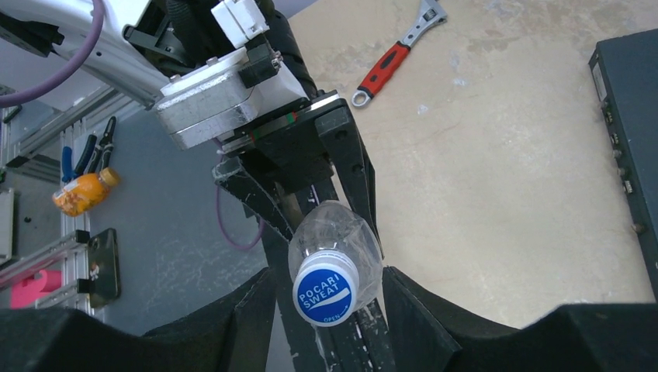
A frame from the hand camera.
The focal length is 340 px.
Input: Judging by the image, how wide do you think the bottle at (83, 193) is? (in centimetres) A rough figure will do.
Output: 6 cm
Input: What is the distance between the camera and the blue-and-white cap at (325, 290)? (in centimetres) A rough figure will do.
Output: 14 cm
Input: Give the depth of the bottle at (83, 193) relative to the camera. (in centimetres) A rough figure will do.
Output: 69 cm
